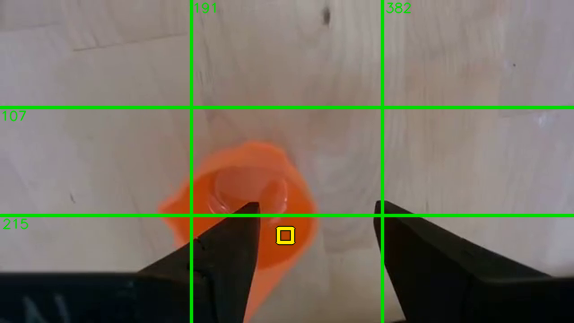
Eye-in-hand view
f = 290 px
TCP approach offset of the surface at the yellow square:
2.0 centimetres
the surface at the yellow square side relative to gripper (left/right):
Left
